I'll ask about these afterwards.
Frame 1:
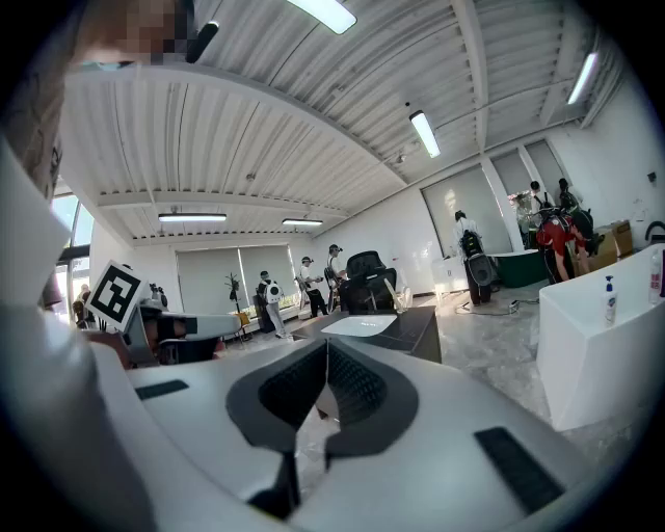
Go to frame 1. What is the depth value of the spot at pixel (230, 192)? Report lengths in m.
2.33

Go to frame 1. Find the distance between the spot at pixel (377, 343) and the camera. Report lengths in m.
0.57

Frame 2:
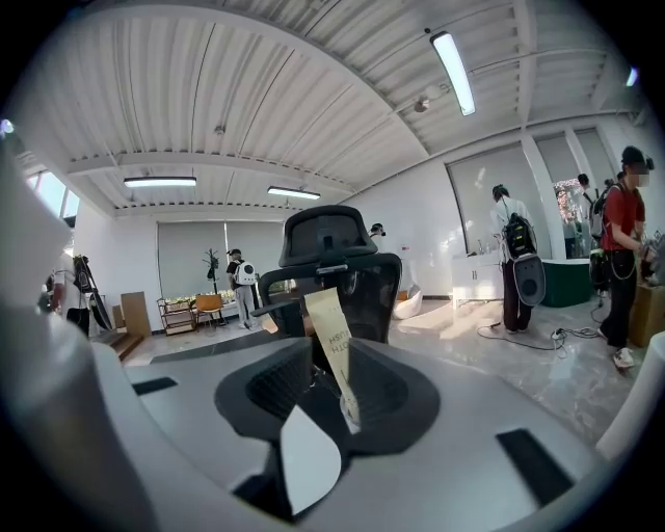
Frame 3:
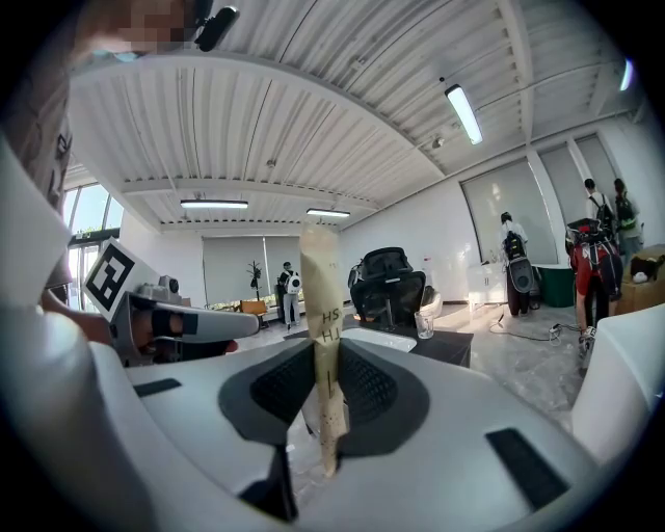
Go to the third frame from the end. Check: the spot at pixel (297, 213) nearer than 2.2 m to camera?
No

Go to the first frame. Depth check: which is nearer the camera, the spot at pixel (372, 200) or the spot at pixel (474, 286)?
spot at pixel (474, 286)

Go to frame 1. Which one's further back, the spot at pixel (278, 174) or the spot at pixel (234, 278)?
spot at pixel (234, 278)

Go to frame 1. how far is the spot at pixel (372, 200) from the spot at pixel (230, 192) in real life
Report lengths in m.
3.37

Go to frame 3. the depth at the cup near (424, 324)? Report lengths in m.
0.54

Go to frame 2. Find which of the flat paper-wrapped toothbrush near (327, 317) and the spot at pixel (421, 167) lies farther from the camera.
spot at pixel (421, 167)

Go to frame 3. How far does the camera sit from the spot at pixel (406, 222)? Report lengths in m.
3.64

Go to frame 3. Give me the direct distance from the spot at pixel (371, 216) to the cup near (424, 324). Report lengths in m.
4.29

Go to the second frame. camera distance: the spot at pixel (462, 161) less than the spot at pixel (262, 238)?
Yes

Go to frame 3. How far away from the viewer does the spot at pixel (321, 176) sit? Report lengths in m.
2.64

